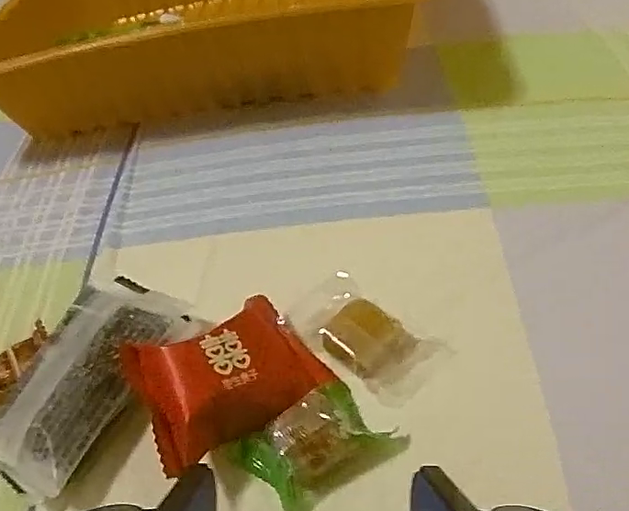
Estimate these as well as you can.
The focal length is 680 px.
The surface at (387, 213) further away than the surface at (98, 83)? No
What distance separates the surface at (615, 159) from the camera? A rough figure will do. About 0.29 m
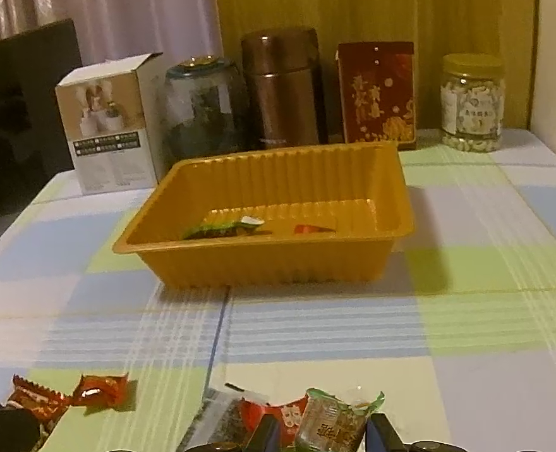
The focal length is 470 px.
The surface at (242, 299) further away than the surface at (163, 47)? No
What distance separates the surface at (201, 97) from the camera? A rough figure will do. About 0.65 m
